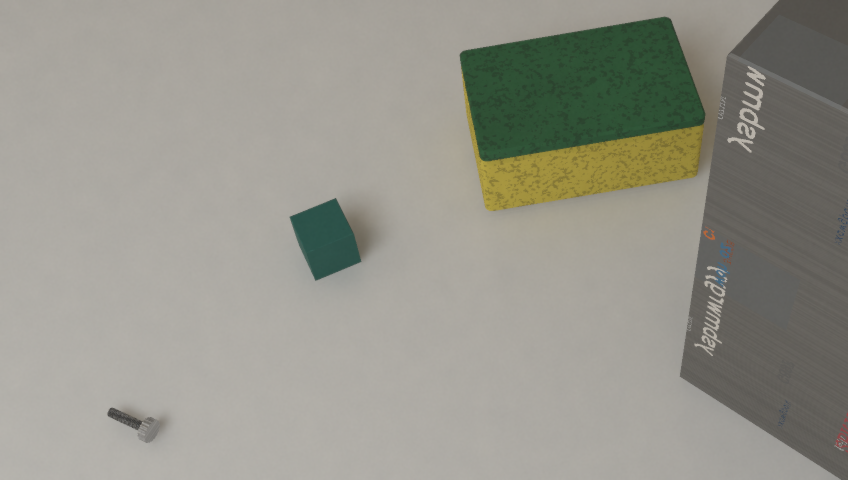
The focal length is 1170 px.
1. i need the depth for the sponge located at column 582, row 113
It's 47.5 centimetres away.
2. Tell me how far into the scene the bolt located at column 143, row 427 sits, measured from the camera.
About 44.8 centimetres from the camera.
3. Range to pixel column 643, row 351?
About 45.4 centimetres.
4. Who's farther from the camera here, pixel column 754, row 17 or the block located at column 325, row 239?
The more distant is pixel column 754, row 17.
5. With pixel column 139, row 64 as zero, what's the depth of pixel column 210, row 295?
Close to -8.6 centimetres.
